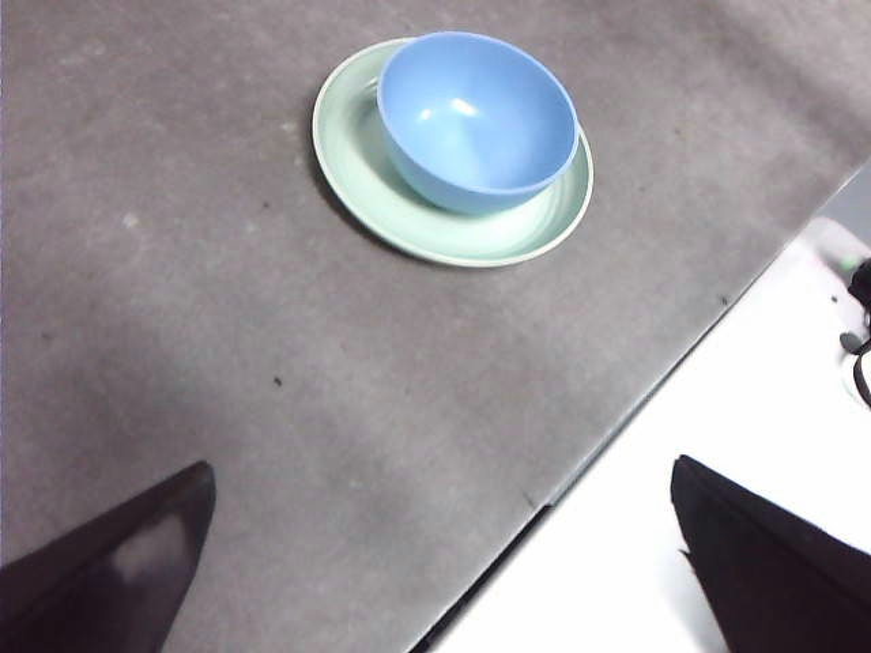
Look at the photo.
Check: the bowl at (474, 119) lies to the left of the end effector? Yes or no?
No.
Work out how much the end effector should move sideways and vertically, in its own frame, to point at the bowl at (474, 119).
Right: 2.0 centimetres, up: 5.5 centimetres.
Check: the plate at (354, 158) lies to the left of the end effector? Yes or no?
Yes.
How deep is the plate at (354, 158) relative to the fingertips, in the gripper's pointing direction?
33.8 centimetres.
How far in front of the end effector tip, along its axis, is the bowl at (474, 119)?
38.6 centimetres.
